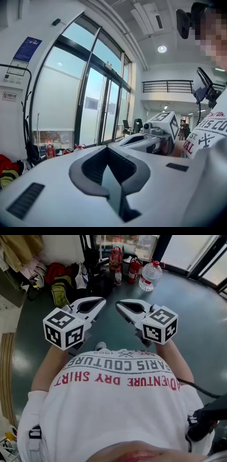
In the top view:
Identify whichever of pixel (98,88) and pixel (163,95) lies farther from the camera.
pixel (163,95)
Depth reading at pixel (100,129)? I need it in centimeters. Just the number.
211
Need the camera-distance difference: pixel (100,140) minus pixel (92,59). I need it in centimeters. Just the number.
64
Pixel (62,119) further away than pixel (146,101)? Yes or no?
no
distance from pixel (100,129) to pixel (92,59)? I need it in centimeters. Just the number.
211
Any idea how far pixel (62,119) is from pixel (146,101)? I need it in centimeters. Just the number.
526
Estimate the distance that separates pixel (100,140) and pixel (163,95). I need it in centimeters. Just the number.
446
